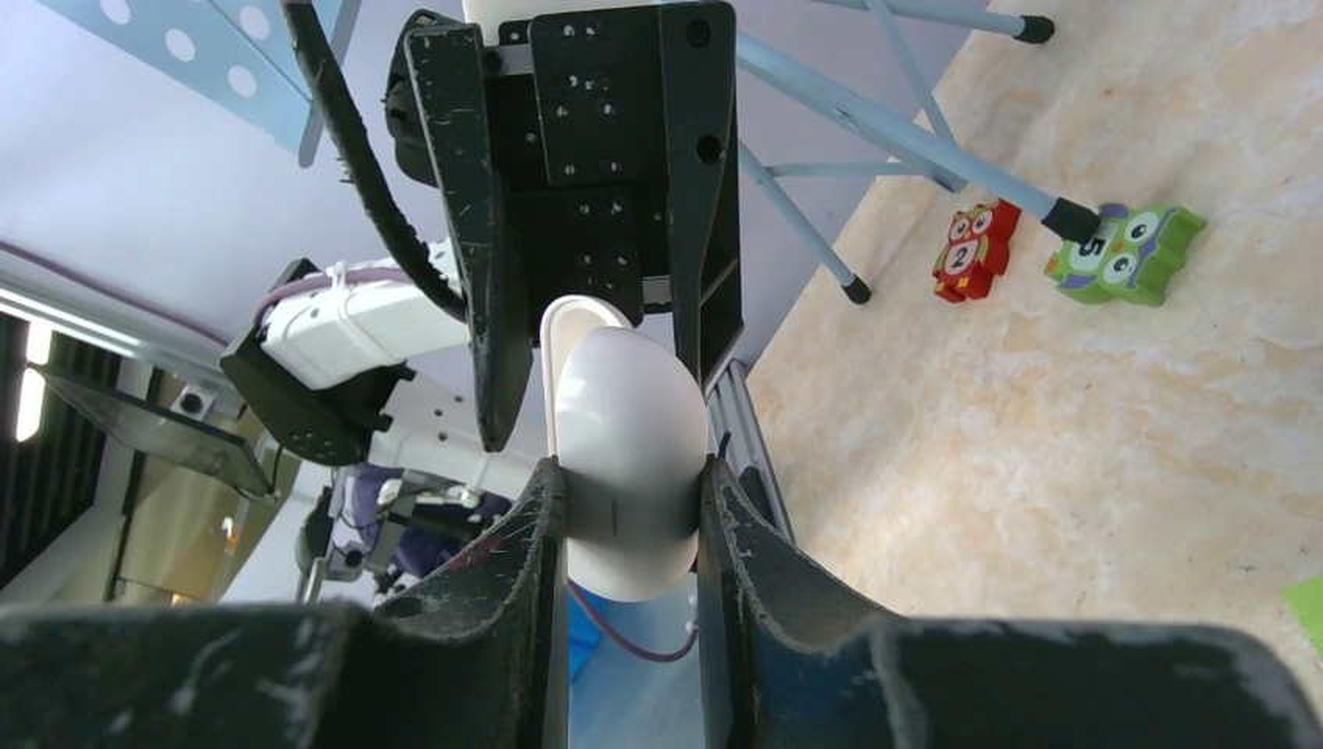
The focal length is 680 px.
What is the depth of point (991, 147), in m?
0.533
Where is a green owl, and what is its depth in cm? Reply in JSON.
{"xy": [1122, 266], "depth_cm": 35.1}
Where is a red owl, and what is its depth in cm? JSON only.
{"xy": [975, 256], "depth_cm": 46.5}
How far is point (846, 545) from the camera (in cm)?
50.3
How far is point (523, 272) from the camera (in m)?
0.227
